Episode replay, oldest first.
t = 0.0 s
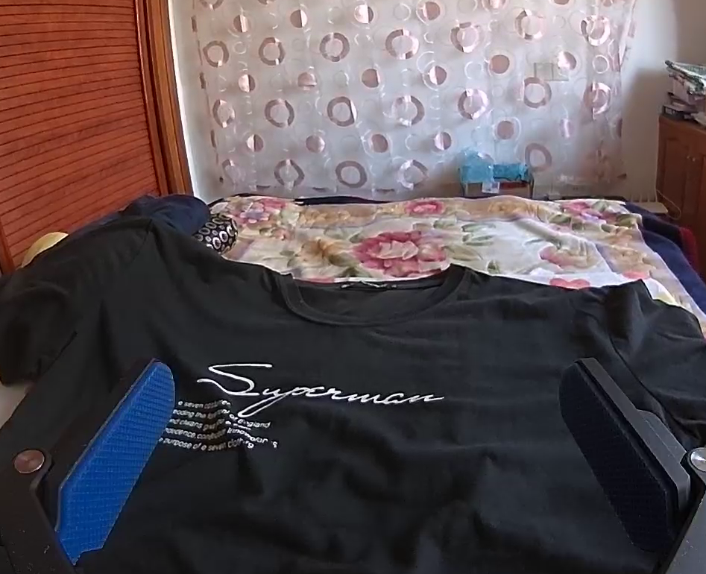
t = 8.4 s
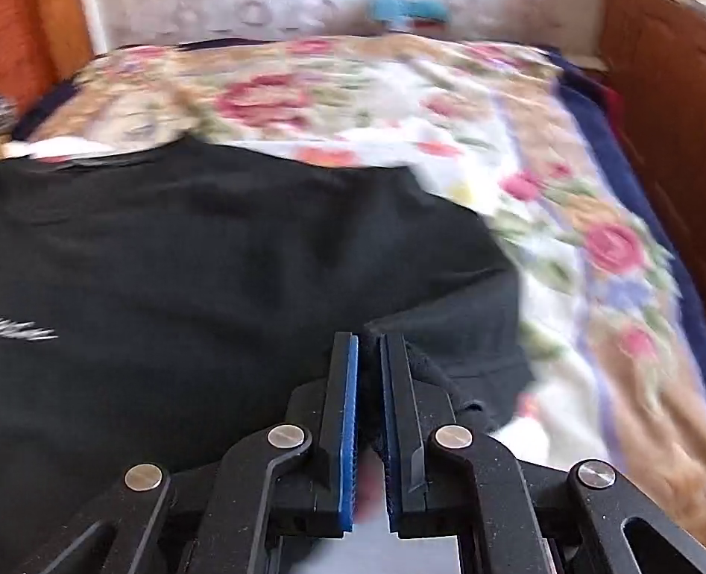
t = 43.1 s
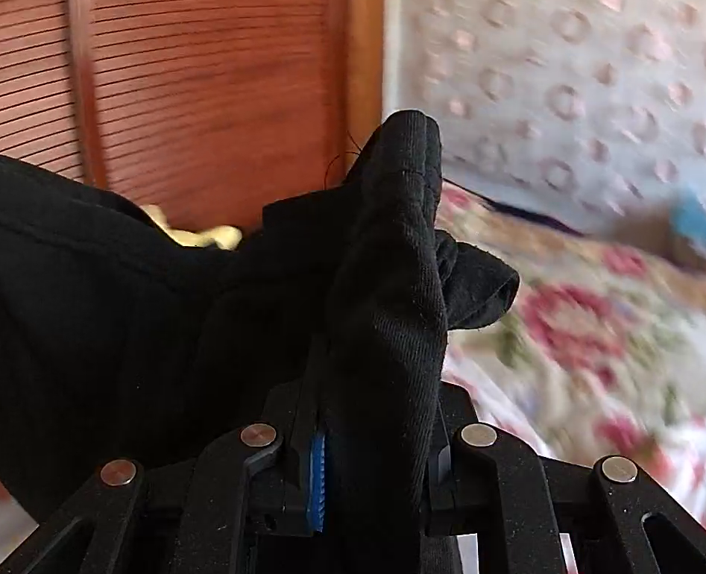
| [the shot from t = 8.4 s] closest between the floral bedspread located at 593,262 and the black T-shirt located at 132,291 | black T-shirt |
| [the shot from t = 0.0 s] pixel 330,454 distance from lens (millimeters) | 253 |
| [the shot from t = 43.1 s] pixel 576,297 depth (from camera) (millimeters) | 1015 |
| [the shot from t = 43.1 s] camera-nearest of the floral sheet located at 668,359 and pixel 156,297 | pixel 156,297 |
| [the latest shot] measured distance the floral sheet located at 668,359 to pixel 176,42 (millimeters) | 1212 |
